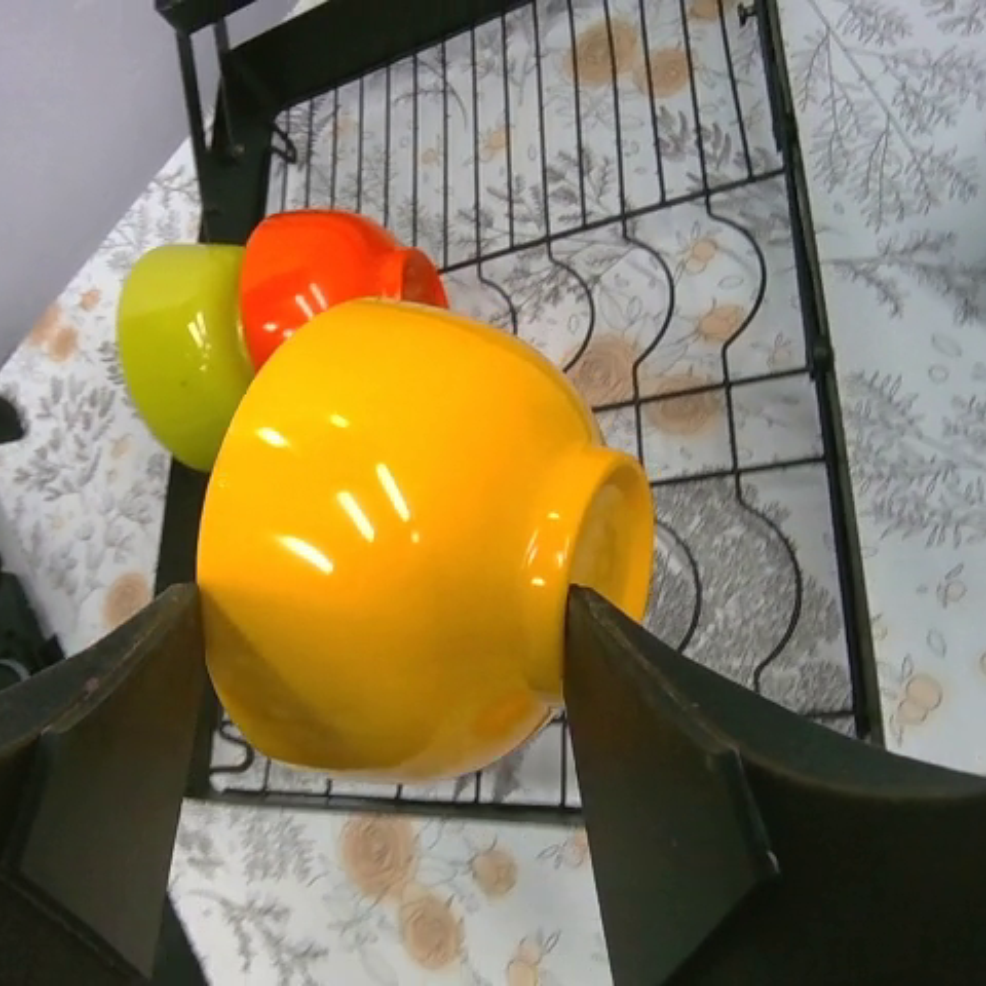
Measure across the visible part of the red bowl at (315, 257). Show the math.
Actual span ≈ 7.3 cm
Endpoints: (241, 300), (405, 246)
Span in pixels = √((405 - 241)² + (300 - 246)²) = 173 px
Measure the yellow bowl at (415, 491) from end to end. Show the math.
Actual span ≈ 8.9 cm
Endpoints: (381, 777), (472, 322)
Span in pixels = √((472 - 381)² + (777 - 322)²) = 464 px
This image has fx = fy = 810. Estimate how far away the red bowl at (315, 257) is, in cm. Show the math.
Depth = focal length × actual span / span in pixels = 810 × 7.3 / 173 = 34.2 cm
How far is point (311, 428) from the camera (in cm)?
14.0
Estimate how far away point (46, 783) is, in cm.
7.6
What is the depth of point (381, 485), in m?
0.136
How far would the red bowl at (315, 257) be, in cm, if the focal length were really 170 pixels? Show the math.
Depth = focal length × actual span / span in pixels = 170 × 7.3 / 173 = 7.2 cm
